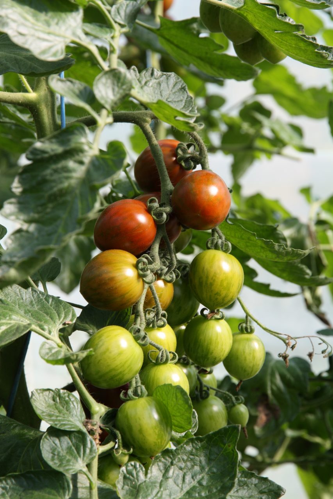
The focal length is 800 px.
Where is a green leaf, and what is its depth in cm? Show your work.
Pixel: (200, 51)
Edge pixels: (150, 28), (249, 78)
Size in the image = sqrt((249 - 150)^2 + (78 - 28)^2) = 111 px
Actual size: about 9.7 cm
Depth = focal length * actual size / size in the image = 800 * 9.7 / 111 = 69.9 cm
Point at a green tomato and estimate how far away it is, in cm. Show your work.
Pixel: (112, 358)
Edge pixels: (94, 385), (128, 331)
Size in the image = sqrt((128 - 94)^2 + (385 - 331)^2) = 64 px
Actual size: about 4.0 cm
Depth = focal length * actual size / size in the image = 800 * 4.0 / 64 = 50.0 cm
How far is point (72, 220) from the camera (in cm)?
44.4
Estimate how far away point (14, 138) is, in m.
0.824
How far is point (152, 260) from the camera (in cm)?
54.8
